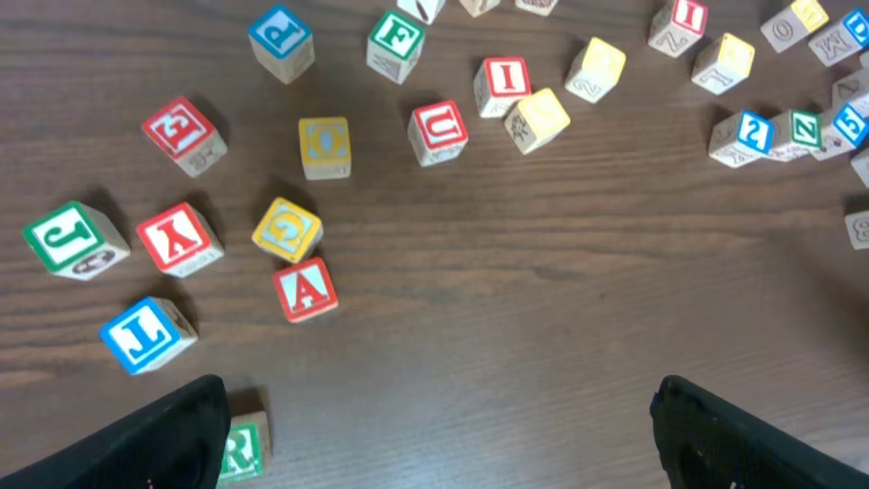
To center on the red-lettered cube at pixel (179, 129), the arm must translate left.
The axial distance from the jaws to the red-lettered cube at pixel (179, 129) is 187 millimetres.
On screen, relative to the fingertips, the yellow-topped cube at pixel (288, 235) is higher.
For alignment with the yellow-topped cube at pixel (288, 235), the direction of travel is left.
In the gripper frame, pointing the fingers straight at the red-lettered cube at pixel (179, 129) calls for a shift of 149 millimetres to the left and 20 millimetres up.
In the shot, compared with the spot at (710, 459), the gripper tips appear higher.
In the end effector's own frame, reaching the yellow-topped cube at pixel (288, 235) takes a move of 86 millimetres to the left, 36 millimetres down and 162 millimetres forward.
